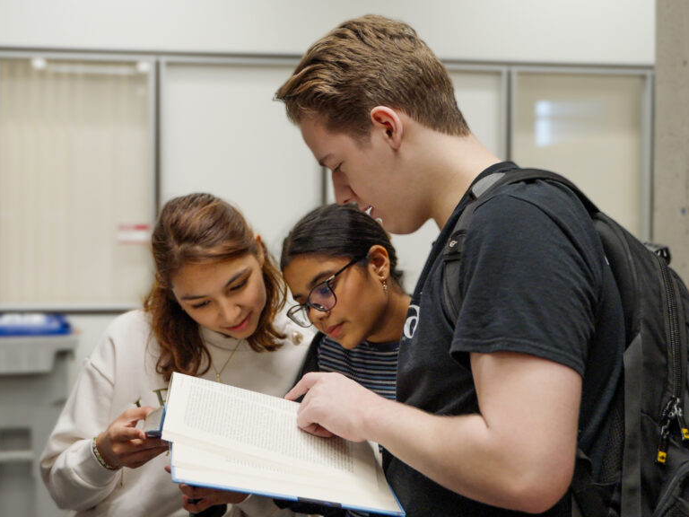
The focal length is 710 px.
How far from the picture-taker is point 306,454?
3.02 ft

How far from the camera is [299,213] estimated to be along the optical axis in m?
3.48

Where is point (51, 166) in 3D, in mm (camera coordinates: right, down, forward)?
(-1383, -435, 3256)

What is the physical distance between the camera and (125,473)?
1441 mm

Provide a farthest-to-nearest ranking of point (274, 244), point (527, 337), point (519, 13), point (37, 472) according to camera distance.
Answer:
point (519, 13), point (37, 472), point (274, 244), point (527, 337)

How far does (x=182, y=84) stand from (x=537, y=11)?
180 centimetres

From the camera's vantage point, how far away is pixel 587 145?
3.71m

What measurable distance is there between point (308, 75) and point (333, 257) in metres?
0.55

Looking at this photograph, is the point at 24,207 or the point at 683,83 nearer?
the point at 683,83

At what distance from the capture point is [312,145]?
102cm

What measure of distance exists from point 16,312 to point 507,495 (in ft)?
9.98

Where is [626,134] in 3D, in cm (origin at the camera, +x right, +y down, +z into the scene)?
(145, -64, 374)

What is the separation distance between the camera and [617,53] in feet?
12.0

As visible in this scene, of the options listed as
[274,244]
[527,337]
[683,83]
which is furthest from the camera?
[274,244]

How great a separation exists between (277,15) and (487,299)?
299 cm

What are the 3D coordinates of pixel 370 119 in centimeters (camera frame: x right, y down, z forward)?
(3, -18, 93)

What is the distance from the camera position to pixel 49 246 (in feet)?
10.8

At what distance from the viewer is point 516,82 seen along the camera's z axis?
3599 mm

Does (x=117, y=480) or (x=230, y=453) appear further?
(x=117, y=480)

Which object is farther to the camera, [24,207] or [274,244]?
[24,207]

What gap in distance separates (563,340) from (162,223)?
984mm

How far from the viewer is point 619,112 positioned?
3.73 m

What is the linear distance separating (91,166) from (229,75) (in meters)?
0.79
